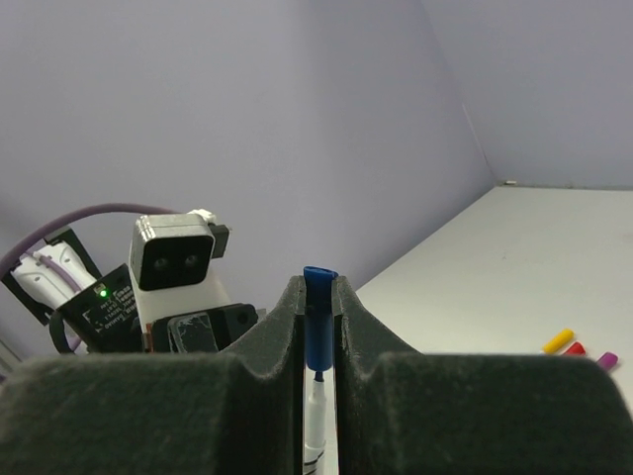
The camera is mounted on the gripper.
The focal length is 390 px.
### Determine whether point (63,394) is positioned farther from the camera than point (130,190). Return a boolean.
False

### When you look at this picture and think about how far things are from the camera, which would you say is nearer, point (556,295) or point (412,141)?
Of point (556,295) and point (412,141), the shallower in depth is point (556,295).

### What's the range from the camera to point (565,47)? No need to be exact.
Point (565,47) is at a depth of 24in.

### How far back from the lens is point (422,269)? No need to be exact.
In this image, the depth of point (422,269) is roughly 30in.

### Point (55,82) — depth? No need to be exact.
Relative to the camera, point (55,82) sits at a depth of 25in.

